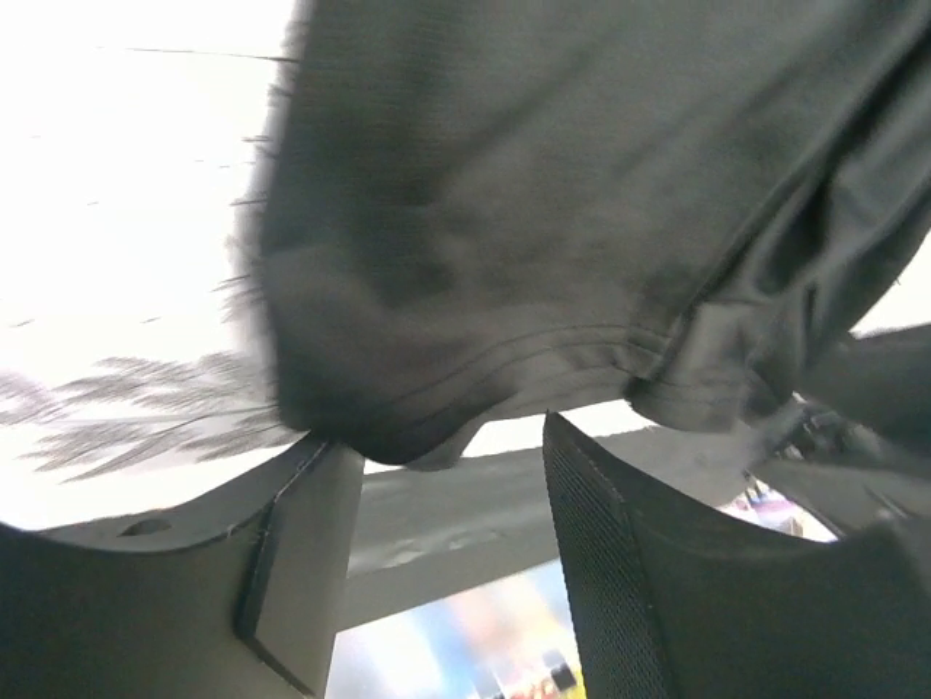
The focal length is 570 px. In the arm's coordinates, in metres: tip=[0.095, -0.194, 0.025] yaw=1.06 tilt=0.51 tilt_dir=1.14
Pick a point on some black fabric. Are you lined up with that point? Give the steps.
Black fabric: pixel (541, 204)
Spot straight below the gripper: (437, 406)
Offset right in the picture ≈ 0.028 m
Offset up in the picture ≈ 0.052 m
Picture right, in the arm's axes = (cos(yaw), sin(yaw)) = (cos(1.06), sin(1.06)) = (0.489, 0.872)
Picture up, in the arm's axes = (-sin(yaw), cos(yaw)) = (-0.872, 0.489)
Move = offset right × picture right + offset up × picture up = 0.028 × (0.489, 0.872) + 0.052 × (-0.872, 0.489) = (-0.032, 0.050) m
Target = tip + move = (0.095, -0.194) + (-0.032, 0.050) = (0.063, -0.144) m
Distance to move = √((-0.032)² + 0.050²) = 0.059 m
Lined up (within 0.02 m)? 0.059 ≥ 0.02, so no
